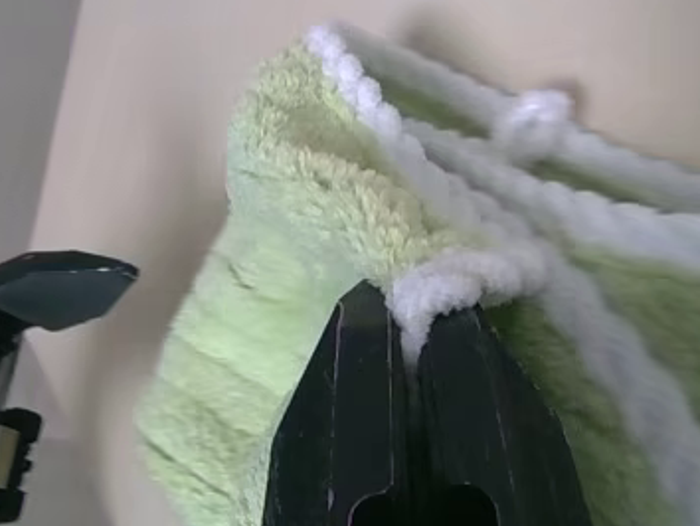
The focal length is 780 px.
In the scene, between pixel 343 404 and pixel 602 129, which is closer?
pixel 343 404

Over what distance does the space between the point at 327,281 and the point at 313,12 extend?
0.20 meters

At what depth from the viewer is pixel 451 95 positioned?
0.19 metres

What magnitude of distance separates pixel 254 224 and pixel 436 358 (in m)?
0.08

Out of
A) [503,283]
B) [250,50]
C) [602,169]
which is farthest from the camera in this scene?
[250,50]

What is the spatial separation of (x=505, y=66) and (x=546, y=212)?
94 millimetres

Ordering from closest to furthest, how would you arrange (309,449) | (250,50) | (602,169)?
(309,449) < (602,169) < (250,50)

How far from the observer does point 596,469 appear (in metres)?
0.12

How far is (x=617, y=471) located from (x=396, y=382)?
48 mm

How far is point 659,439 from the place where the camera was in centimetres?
12.2

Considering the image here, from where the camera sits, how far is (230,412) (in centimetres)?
17.8

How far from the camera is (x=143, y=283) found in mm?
394

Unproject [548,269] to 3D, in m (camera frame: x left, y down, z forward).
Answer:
(-0.033, 0.001, 0.132)

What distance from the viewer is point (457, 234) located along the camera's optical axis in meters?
0.13

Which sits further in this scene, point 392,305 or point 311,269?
point 311,269

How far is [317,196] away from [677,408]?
0.07 metres

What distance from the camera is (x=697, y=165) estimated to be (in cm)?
16.7

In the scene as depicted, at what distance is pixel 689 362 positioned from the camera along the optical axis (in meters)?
0.13

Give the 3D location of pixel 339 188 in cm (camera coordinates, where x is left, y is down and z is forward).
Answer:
(0.2, -1.4, 14.4)

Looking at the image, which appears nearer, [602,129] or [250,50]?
[602,129]

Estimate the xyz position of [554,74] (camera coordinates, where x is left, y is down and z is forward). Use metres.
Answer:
(-0.054, -0.050, 0.209)

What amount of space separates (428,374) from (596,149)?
102 mm

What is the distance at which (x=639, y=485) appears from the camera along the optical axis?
0.12 metres
